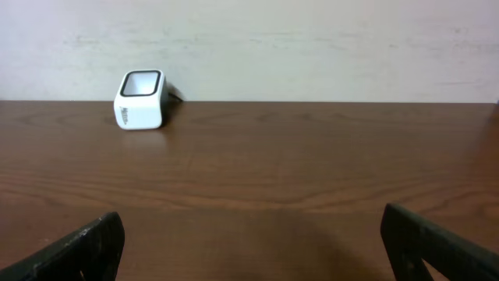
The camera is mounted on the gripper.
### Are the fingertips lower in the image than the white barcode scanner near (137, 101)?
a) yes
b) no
a) yes

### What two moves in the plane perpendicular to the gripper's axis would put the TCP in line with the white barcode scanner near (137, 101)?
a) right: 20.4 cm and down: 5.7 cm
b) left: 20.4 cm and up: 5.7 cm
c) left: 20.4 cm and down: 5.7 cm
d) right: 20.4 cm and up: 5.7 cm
c) left: 20.4 cm and down: 5.7 cm

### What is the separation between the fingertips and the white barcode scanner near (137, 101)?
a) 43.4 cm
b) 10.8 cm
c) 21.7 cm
a) 43.4 cm

